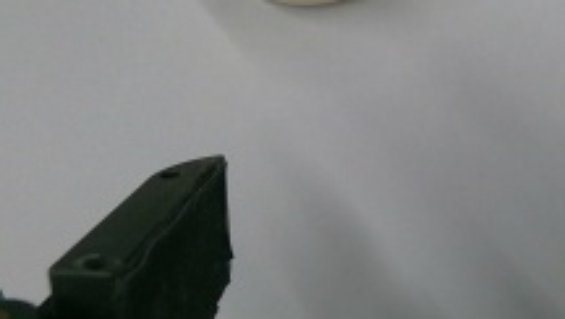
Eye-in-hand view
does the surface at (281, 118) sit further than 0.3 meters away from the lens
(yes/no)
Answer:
no
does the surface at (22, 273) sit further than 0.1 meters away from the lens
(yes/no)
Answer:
yes
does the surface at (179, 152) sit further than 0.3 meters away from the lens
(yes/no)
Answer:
no
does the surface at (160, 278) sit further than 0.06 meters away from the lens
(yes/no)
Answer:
yes
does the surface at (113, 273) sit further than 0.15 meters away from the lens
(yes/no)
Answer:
no
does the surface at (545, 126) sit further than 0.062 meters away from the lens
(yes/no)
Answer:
yes
